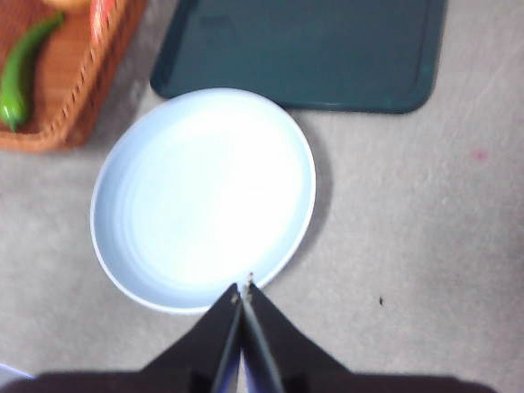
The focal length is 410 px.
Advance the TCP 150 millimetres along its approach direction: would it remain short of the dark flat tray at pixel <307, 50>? yes
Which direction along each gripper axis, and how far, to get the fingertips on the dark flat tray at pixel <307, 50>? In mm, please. It's 60 millimetres to the right, 78 millimetres up and 303 millimetres forward.
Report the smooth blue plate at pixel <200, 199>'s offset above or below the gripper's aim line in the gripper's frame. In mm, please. It's 46 millimetres down.
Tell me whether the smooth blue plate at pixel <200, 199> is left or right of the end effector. Left for the smooth blue plate at pixel <200, 199>.
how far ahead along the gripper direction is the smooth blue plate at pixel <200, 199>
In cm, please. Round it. Roughly 24 centimetres ahead of the tips.
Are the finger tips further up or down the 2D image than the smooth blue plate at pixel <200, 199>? The finger tips are further down in the 2D image.
